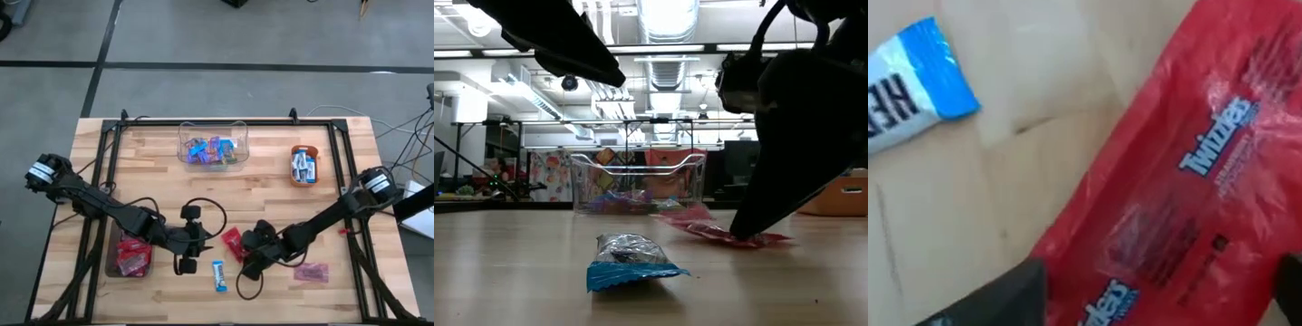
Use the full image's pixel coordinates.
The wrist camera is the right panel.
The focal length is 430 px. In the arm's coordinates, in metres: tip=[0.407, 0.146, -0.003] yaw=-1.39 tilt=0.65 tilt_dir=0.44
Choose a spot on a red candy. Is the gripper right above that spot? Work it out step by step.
Red candy: pixel (1224, 197)
Spot straight below the gripper: (1179, 280)
Offset right in the image ≈ 0.012 m
Offset up in the image ≈ 0.018 m
Image right, in the arm's axes = (cos(yaw), sin(yaw)) = (cos(-1.39), sin(-1.39)) = (0.180, -0.984)
Image up, in the arm's axes = (-sin(yaw), cos(yaw)) = (0.984, 0.180)
Move = offset right · image right + offset up · image up = 0.012 · (0.180, -0.984) + 0.018 · (0.984, 0.180) = (0.020, -0.009) m
Goal = tip + move = (0.407, 0.146) + (0.020, -0.009) = (0.427, 0.137) m
Distance to move = √(0.020² + (-0.009)²) = 0.022 m
Lined up (within 0.02 m)? 0.022 ≥ 0.02, so no
